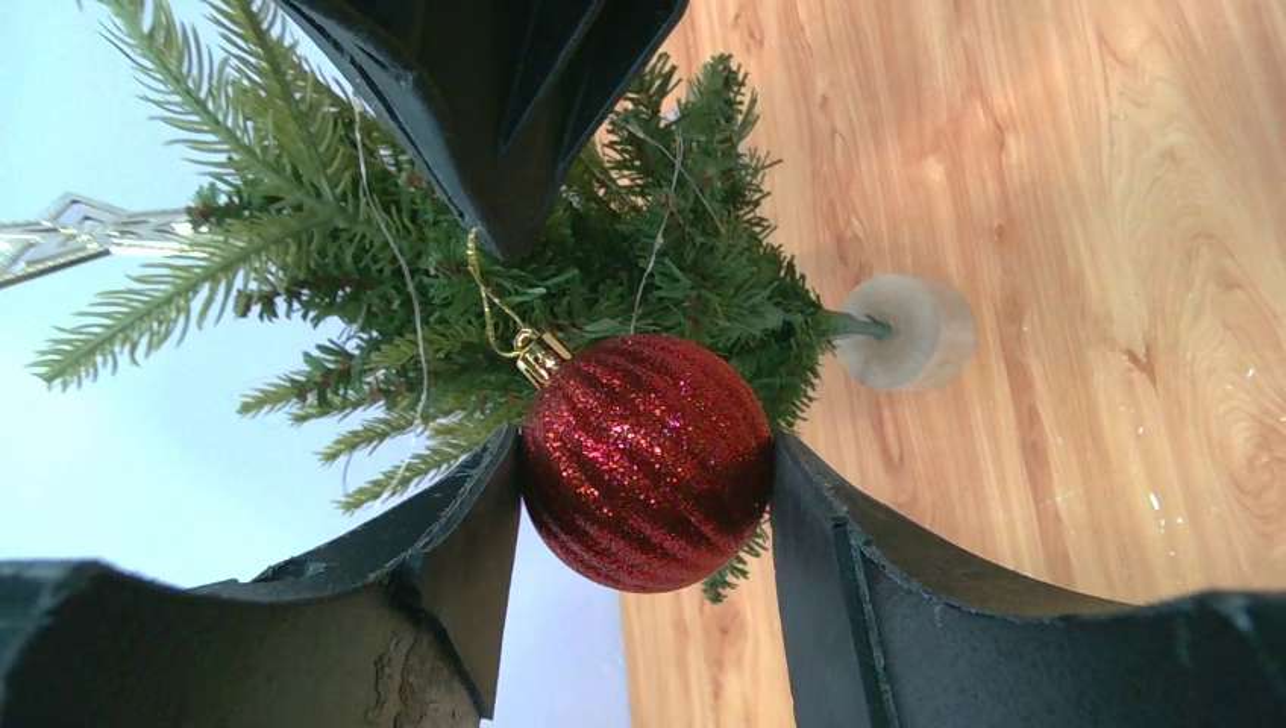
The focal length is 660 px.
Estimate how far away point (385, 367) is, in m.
0.20
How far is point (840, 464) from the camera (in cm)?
49.6
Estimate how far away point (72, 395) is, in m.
0.46
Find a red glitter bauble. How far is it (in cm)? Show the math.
Pixel: (645, 433)
Edges: (647, 335), (647, 592)
Span in pixels = 592 − 335 = 257 px
True span ≈ 5.4 cm
Distance from the camera = focal length × true span ÷ span in pixels = 660 × 5.4 ÷ 257 = 13.9 cm
